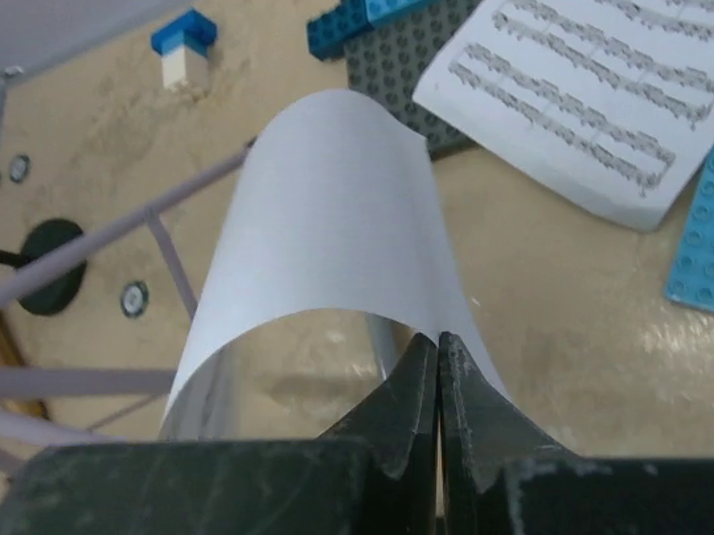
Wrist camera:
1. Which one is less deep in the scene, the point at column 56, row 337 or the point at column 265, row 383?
The point at column 265, row 383
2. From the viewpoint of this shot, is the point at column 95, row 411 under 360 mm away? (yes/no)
No
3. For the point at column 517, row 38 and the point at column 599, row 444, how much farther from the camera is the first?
Around 62 mm
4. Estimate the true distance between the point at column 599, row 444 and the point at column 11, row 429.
Around 333 mm
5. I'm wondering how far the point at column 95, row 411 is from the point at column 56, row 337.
Around 120 mm
